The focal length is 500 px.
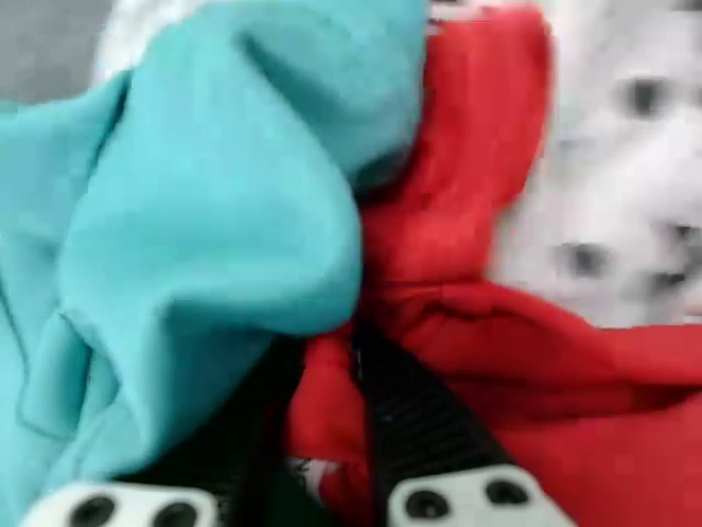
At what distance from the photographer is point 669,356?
0.10 meters

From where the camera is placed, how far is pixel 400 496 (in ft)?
0.24

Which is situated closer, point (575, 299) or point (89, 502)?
point (89, 502)

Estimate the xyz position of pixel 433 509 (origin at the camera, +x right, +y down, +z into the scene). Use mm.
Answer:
(14, 37, 74)

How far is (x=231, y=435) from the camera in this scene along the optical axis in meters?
0.09

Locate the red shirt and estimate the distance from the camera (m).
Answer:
(493, 351), 0.114 m

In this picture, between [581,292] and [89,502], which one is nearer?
[89,502]

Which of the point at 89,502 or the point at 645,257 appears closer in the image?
the point at 89,502

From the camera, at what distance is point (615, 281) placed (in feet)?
0.38

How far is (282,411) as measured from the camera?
0.347ft

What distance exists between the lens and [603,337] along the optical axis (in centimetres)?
10.5

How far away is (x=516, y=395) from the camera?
11.3cm

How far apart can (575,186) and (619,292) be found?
2.7cm

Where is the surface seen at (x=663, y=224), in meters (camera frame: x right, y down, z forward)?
(0.073, -0.007, 0.113)

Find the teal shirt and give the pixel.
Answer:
[197,221]

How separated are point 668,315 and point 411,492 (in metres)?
0.08

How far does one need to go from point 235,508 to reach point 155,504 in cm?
1.2

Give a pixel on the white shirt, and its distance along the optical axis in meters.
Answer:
[626, 176], 0.113 meters

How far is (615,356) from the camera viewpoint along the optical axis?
0.339ft
